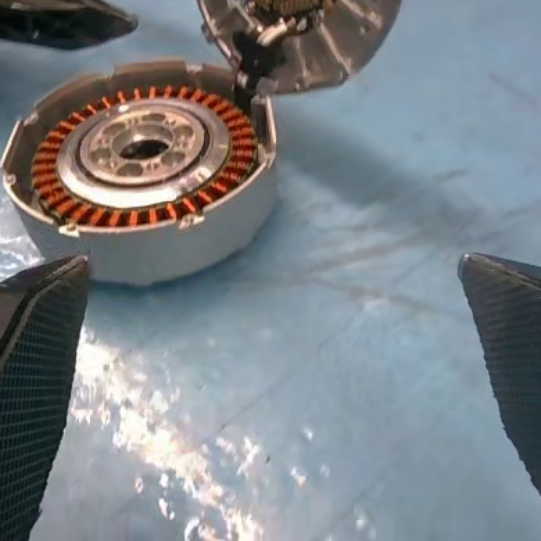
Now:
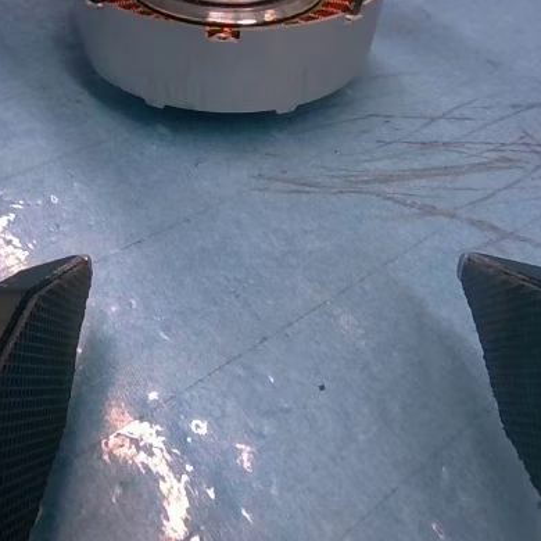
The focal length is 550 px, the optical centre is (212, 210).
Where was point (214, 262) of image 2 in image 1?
[185, 363]
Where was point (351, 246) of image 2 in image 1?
[293, 334]
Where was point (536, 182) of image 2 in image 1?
[449, 252]
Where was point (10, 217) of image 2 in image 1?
hidden
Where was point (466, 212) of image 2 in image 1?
[388, 290]
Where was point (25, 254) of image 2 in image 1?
hidden
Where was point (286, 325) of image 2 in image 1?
[241, 410]
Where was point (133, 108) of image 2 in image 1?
hidden
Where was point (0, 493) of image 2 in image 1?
on the gripper
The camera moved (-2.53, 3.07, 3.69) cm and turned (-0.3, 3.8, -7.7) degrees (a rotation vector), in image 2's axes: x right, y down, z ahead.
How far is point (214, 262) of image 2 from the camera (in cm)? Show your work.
Match in image 1: (185, 363)
Lens distortion: small
Corrected for the turn = (185, 363) rotated by (0.3, -3.8, 7.7) degrees = (128, 353)
Shift in y = 353 − 262 = 91 px
Pixels from centre = 353 − 210 = 143 px
Depth = (focal length × move down − pixels from centre × move ahead) / shift = (550 × 3.07 − 143 × 3.69) / 91 = (1688.5 − 527.67) / 91 = 1160.83 / 91 = 12.8 cm
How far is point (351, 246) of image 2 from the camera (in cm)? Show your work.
Match in image 1: (293, 334)
Lens distortion: small
Corrected for the turn = (293, 334) rotated by (0.3, -3.8, 7.7) degrees = (239, 337)
Shift in x = 239 − 351 = -112 px
Pixels from centre = 239 − 212 = 27 px
Depth = (focal length × move right − pixels from centre × move ahead) / shift = (550 × (-2.53) − 27 × 3.69) / (-112) = (-1391.5 − 99.63) / (-112) = -1491.13 / (-112) = 13.3 cm
